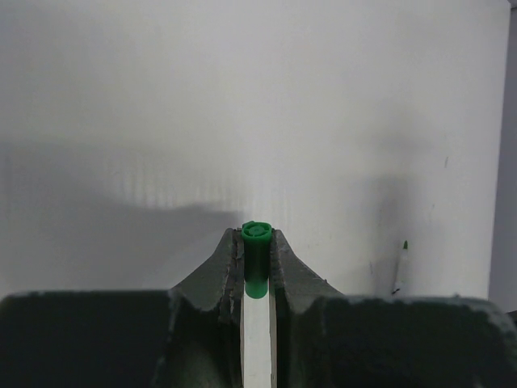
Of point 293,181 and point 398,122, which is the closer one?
point 293,181

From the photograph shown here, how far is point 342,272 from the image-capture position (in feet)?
0.719

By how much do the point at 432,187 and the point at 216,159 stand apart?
0.235m

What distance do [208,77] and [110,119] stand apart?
0.158 feet

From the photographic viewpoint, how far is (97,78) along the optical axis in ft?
0.380

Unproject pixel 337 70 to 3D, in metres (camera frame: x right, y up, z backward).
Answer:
(0.049, 0.080, -0.198)

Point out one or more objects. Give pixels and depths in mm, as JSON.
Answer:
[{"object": "white table", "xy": [243, 97], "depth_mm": 156}, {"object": "little green cap", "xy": [256, 253], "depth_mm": 128}]

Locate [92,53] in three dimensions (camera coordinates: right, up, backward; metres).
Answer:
(-0.061, 0.053, -0.114)

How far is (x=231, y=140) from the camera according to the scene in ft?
0.506

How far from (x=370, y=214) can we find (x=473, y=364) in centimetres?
21.4

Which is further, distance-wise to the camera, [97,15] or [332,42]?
[332,42]

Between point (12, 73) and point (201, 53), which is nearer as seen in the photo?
point (12, 73)

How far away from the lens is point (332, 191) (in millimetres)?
205

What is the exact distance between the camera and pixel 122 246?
4.99 inches

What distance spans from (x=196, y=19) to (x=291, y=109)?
2.63 inches

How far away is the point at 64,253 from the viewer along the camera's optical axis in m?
0.114

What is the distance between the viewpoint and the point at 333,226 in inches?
8.23

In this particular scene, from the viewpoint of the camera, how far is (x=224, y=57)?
148 mm
